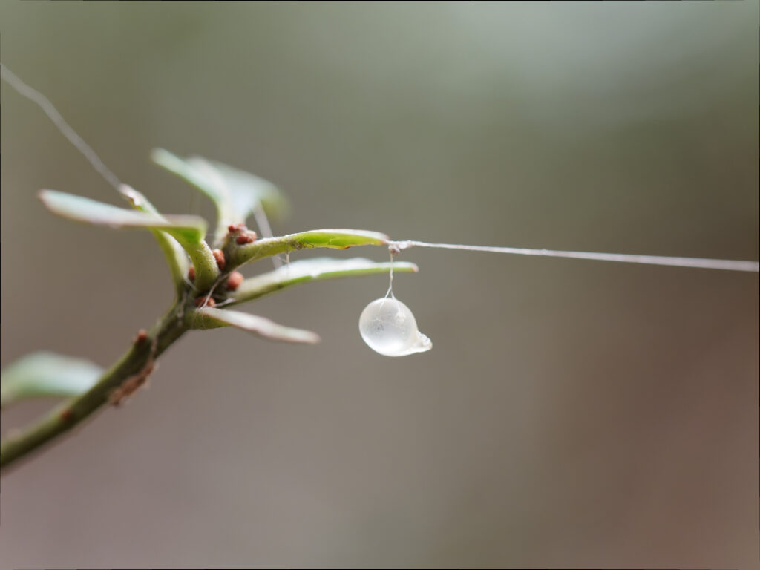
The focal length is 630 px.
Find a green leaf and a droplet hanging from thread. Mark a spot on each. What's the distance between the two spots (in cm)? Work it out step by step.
Green leaf: pixel (312, 274), depth: about 3.9 cm
Droplet hanging from thread: pixel (391, 324), depth: about 4.2 cm
Gap in the image plane: about 0.6 cm
Depth gap = 4.2 - 3.9 = 0.3 cm
Total distance = sqrt(gap in the image plane^2 + depth gap^2) = sqrt(0.6^2 + 0.3^2) = 0.7 cm
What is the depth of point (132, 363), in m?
0.039
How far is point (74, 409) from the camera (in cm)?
3.8
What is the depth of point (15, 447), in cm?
3.8
